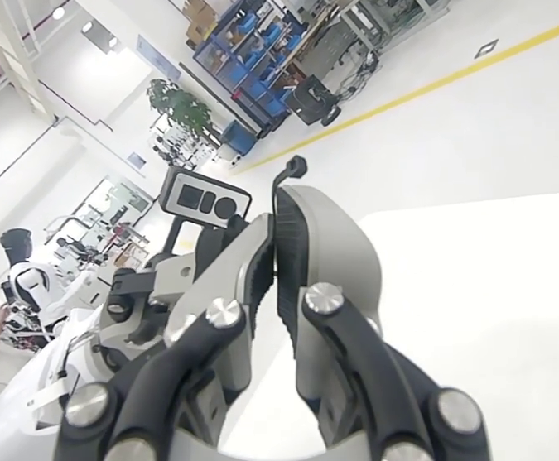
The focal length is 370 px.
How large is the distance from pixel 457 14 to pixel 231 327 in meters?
3.582

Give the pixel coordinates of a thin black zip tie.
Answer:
(291, 170)

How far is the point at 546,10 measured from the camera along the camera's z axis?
6.476 ft

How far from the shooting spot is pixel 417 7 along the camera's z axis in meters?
3.526

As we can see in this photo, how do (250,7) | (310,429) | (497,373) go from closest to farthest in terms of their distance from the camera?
(497,373)
(310,429)
(250,7)

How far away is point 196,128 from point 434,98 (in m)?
3.867

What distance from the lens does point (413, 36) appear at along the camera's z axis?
10.826 ft

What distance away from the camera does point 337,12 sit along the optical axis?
3657 mm

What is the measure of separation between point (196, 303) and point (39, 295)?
287.7 centimetres

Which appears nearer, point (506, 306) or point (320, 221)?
point (320, 221)

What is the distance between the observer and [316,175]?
9.813 ft

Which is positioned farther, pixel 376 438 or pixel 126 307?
pixel 126 307

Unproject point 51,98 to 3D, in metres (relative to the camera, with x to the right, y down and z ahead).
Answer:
(-3.887, -2.254, 6.067)

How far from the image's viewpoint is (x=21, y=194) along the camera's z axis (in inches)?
236.25

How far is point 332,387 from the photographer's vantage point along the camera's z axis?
84 mm

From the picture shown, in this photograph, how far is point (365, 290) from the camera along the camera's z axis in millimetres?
98

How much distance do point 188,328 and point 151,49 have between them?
17.149 ft

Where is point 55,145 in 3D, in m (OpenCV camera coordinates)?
(-3.874, -1.487, 6.203)
